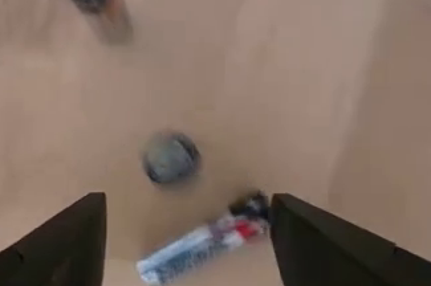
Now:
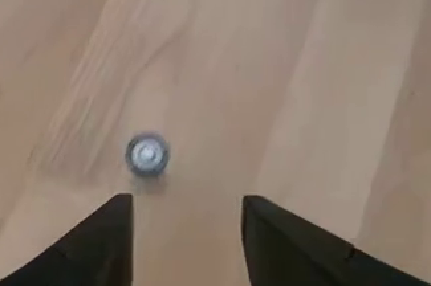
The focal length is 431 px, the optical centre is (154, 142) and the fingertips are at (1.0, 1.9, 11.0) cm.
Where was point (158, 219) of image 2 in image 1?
[126, 75]
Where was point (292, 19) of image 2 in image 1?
out of view
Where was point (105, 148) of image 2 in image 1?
[55, 0]
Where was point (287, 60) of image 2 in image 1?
out of view
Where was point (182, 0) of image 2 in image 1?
out of view
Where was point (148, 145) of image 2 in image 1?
out of view
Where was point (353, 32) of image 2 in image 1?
out of view
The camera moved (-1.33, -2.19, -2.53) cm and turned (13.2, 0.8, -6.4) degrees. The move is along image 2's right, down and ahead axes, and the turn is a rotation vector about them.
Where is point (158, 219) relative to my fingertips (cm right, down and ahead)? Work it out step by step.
Same point in image 1: (126, 75)
Lens distortion: small
With the camera's turn undone = (126, 75) rotated by (-13.2, -0.8, 6.4) degrees = (122, 172)
Disparity in y = 172 - 219 = -47 px
Pixels from centre = 172 - 142 = 30 px
Depth = (focal length * move down - pixels from centre * move ahead) / disparity = (431 * (-2.19) - 30 * (-2.53)) / (-47) = (-943.89 - (-75.9)) / (-47) = -867.99 / (-47) = 18.5 cm
Right of the camera = (x - centre x) * depth / focal length = (158 - 154) * 18.5 / 431 = 0.2 cm
Down from the camera = (y - centre y) * depth / focal length = (219 - 142) * 18.5 / 431 = 3.3 cm
Offset = (right, down, depth) - fingertips = (0.2, 3.3, 18.5) - (1.0, 1.9, 11.0) = (-0.8, 1.4, 7.5) cm
Between the fingers? no
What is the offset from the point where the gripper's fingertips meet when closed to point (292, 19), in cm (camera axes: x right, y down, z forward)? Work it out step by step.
Same point in image 1: out of view, so can't triangulate
Estimated depth ~ 20.4 cm
Right of the camera = (x - centre x) * depth / focal length = (292 - 154) * 20.4 / 431 = 6.5 cm
Down from the camera = (y - centre y) * depth / focal length = (19 - 142) * 20.4 / 431 = -5.8 cm
Offset = (right, down, depth) - fingertips = (6.5, -5.8, 20.4) - (1.0, 1.9, 11.0) = (5.5, -7.7, 9.4) cm
Between the fingers? no
